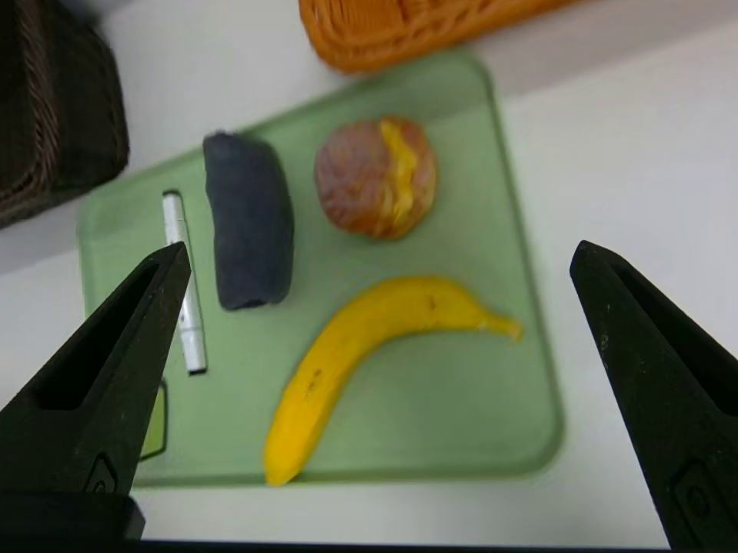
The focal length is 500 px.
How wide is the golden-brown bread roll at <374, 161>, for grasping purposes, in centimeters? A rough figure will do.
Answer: 7 cm
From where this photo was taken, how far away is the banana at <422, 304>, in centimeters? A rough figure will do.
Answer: 30 cm
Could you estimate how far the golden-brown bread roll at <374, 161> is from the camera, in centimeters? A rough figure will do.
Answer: 29 cm
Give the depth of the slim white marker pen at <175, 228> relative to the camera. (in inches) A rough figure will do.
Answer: 16 in
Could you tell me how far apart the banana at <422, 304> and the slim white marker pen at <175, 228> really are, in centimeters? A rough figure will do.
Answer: 22 cm
